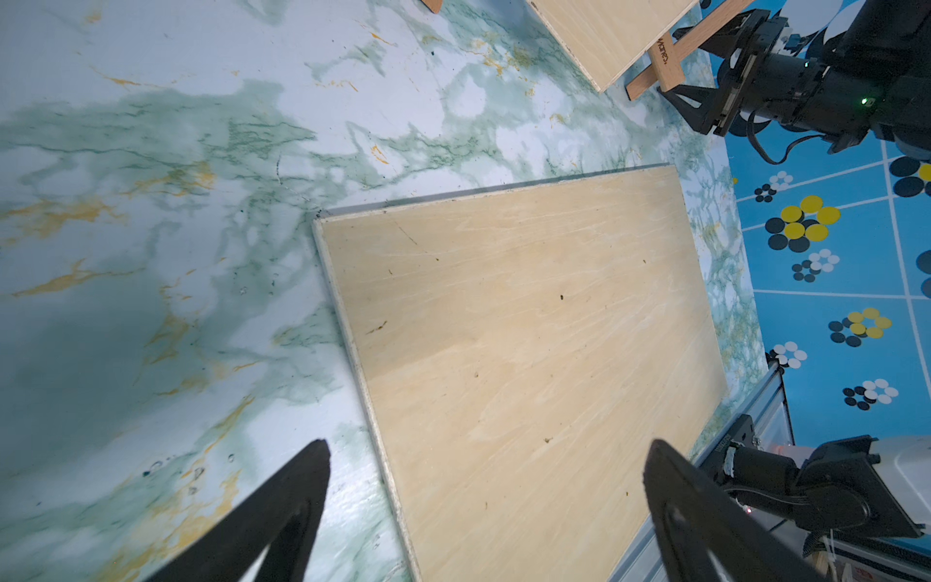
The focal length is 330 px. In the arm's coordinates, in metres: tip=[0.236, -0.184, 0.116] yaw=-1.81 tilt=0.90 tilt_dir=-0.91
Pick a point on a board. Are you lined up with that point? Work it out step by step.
Board: pixel (525, 312)
Going straight down, the gripper lands at: (366, 407)
Offset right in the picture: about 0.117 m
Offset up in the picture: about 0.052 m
Picture right, in the arm's axes = (cos(yaw), sin(yaw)) = (cos(-1.81), sin(-1.81)) = (-0.237, -0.972)
Picture up, in the arm's axes = (-sin(yaw), cos(yaw)) = (0.972, -0.237)
Move = offset right * picture right + offset up * picture up = 0.117 * (-0.237, -0.972) + 0.052 * (0.972, -0.237) = (0.023, -0.126) m
Goal = tip + move = (0.236, -0.184) + (0.023, -0.126) = (0.259, -0.310) m
Length of the move = sqrt(0.023^2 + (-0.126)^2) = 0.128 m
Lined up (within 0.02 m)? 0.128 >= 0.02, so no
